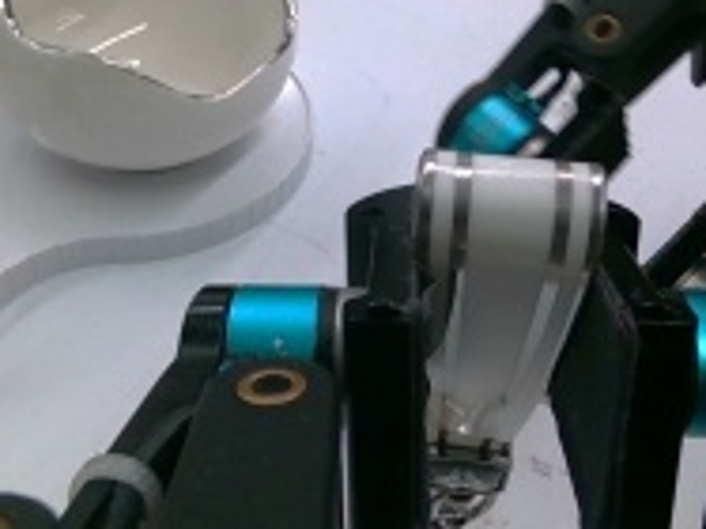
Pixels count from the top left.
which is nearer, point x=428, y=134 or the white strap at pixel x=507, y=258
Answer:
The white strap at pixel x=507, y=258
Depth of the metal clasp at pixel x=454, y=470 from the viewer?
Answer:
12.0 cm
For this image, determine the depth of point x=201, y=39.
Answer:
39.1 cm
is point x=386, y=1 behind point x=526, y=103 depth-wise
Yes or no?
Answer:
Yes
Point x=379, y=527 or point x=617, y=187, farther from camera?
Answer:
Point x=617, y=187
